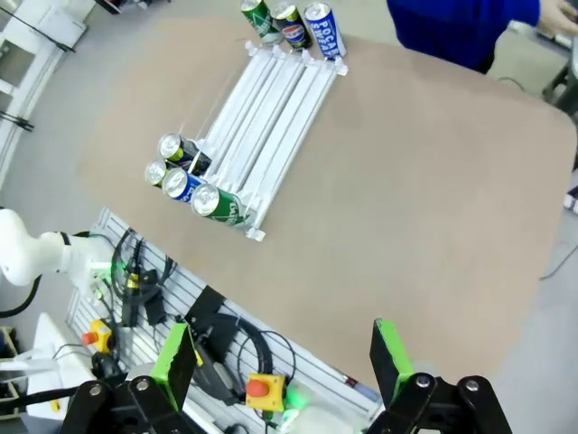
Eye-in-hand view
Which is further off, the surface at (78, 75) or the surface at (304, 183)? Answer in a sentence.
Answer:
Between the surface at (78, 75) and the surface at (304, 183), the one lying at greater depth is the surface at (78, 75).
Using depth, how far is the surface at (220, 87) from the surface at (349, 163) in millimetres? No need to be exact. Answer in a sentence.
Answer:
The Euclidean distance from the surface at (220, 87) to the surface at (349, 163) measures 364 millimetres.
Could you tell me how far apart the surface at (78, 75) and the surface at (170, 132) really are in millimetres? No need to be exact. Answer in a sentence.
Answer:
The distance from the surface at (78, 75) to the surface at (170, 132) is 2957 millimetres.
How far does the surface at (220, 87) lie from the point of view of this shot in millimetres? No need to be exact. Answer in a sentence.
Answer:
The range from the camera to the surface at (220, 87) is 702 millimetres.
